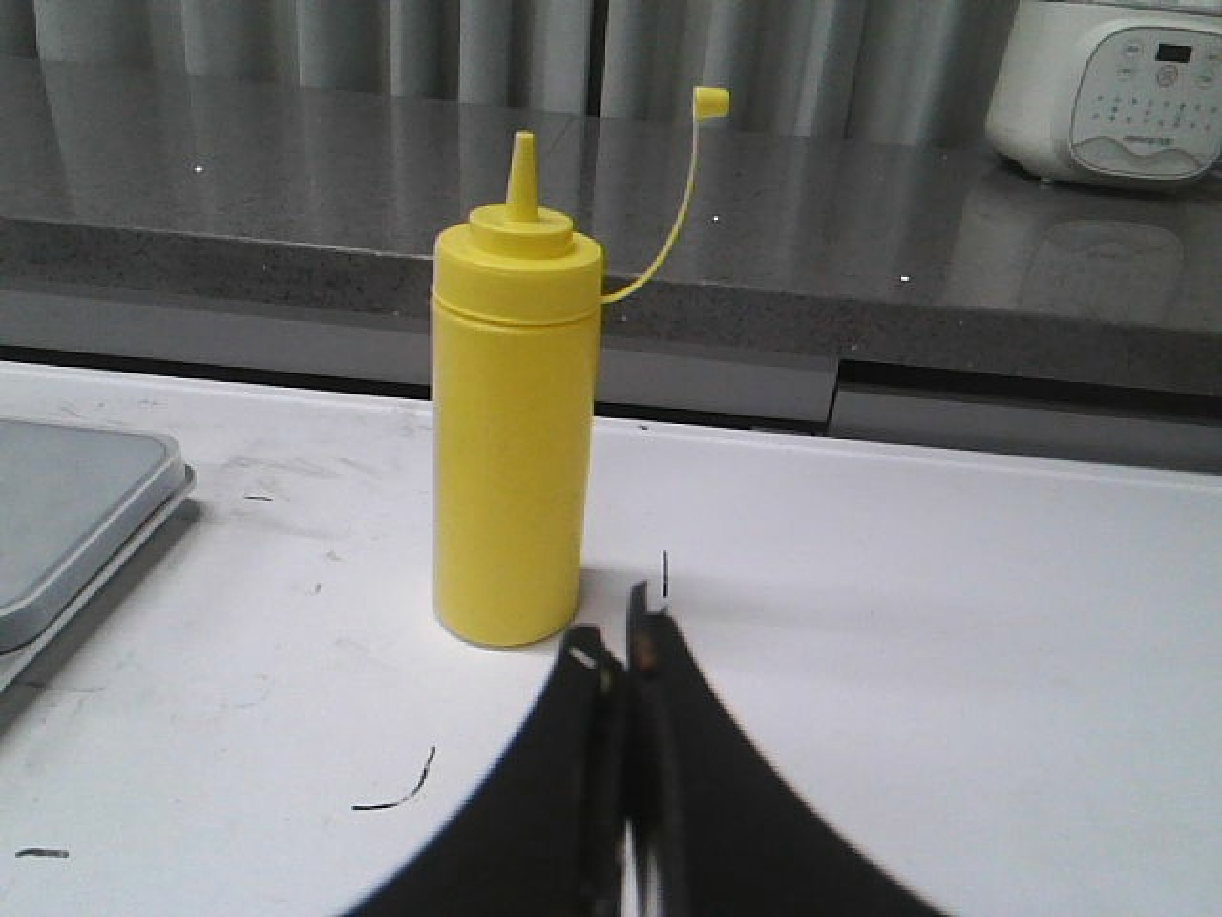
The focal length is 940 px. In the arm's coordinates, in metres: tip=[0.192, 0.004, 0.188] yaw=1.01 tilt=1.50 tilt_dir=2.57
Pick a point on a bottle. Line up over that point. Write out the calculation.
Bottle: at (512, 459)
Going straight down, the gripper lands: below the image
Offset right in the image ≈ -0.035 m
Offset up in the image ≈ 0.223 m
Image right, in the arm's axes = (cos(yaw), sin(yaw)) = (cos(1.01), sin(1.01)) = (0.532, 0.847)
Image up, in the arm's axes = (-sin(yaw), cos(yaw)) = (-0.847, 0.532)
Move = offset right * image right + offset up * image up = -0.035 * (0.532, 0.847) + 0.223 * (-0.847, 0.532) = (-0.208, 0.089) m
Target = tip + move = (0.192, 0.004) + (-0.208, 0.089) = (-0.016, 0.093) m
Distance to move = sqrt((-0.208)^2 + 0.089^2) = 0.226 m
Lined up already (within 0.02 m)? 0.226 >= 0.02, so no
